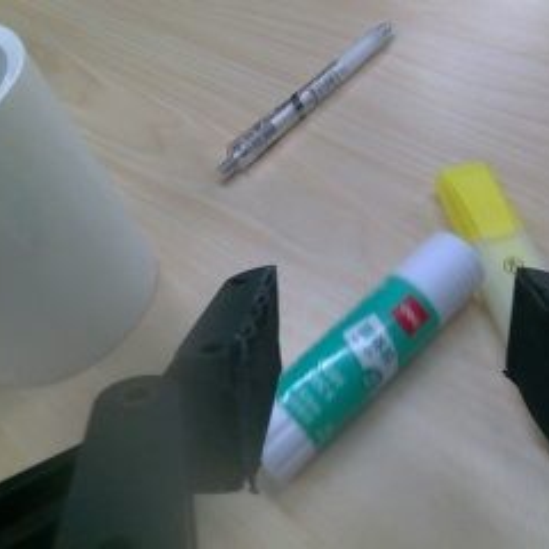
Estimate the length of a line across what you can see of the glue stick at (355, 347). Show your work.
Actual span ≈ 2.4 cm
Opposite edges: (335, 327), (388, 380)
Span in pixels = √((388 - 335)² + (380 - 327)²) = 75 px
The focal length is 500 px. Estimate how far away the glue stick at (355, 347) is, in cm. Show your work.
Distance = focal length · actual span / span in pixels = 500 · 2.4 / 75 = 16.0 cm
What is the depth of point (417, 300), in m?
0.16
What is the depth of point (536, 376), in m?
0.09
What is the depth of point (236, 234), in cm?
22.0
